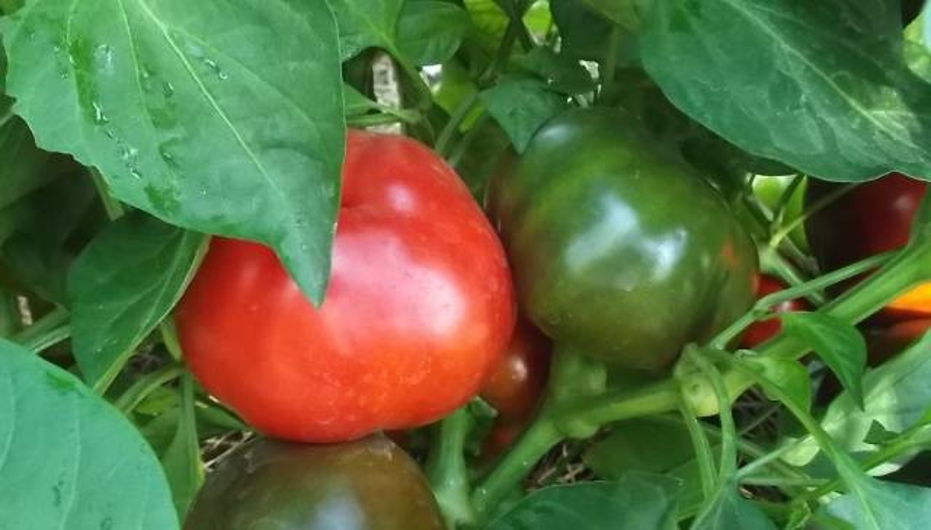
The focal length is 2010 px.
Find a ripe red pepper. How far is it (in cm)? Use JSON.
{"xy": [367, 315], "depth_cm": 49.6}
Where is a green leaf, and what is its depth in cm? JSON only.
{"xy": [127, 290], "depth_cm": 50.5}
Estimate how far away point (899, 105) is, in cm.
50.9
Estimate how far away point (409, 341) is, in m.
0.501
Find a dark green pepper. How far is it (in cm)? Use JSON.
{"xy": [620, 240], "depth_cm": 52.3}
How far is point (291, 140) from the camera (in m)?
0.451
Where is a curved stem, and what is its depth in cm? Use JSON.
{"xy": [700, 449], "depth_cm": 50.7}
